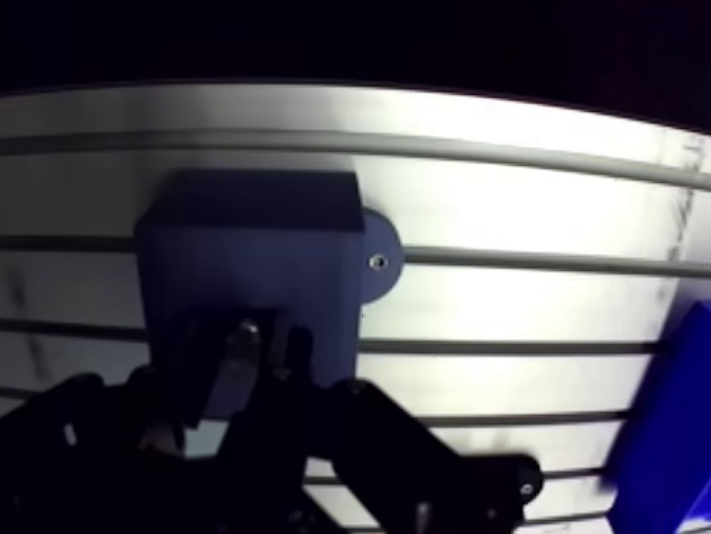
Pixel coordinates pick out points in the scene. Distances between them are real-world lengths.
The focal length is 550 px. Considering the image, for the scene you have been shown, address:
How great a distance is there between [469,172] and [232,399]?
137mm

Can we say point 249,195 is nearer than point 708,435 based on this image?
Yes

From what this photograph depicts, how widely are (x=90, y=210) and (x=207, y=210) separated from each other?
0.297ft

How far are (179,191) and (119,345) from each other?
0.370 ft

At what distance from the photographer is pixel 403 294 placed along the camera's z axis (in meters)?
0.257

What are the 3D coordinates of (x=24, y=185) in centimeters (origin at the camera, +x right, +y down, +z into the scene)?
(-15.8, -4.0, 22.4)

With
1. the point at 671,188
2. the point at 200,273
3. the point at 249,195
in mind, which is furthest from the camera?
the point at 671,188

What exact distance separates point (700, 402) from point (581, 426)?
79 millimetres

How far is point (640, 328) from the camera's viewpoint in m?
0.271

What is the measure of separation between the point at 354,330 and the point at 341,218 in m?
0.038

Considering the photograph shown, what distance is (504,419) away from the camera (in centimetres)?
29.9

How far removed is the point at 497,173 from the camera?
0.233m

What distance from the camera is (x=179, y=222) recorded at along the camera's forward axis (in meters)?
0.168

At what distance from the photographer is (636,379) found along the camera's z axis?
28.8 cm

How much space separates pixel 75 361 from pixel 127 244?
79 millimetres

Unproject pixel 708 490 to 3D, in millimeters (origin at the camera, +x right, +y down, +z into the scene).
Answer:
(266, 164, 318)

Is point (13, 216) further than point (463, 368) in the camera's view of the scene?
No

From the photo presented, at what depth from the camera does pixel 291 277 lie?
173mm

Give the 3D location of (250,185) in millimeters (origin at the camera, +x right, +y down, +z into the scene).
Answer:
(-41, -32, 207)

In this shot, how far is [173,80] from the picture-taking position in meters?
0.214

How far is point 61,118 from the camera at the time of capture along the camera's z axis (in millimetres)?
212

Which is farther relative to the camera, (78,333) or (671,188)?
(78,333)

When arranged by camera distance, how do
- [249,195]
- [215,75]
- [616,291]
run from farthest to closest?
1. [616,291]
2. [215,75]
3. [249,195]
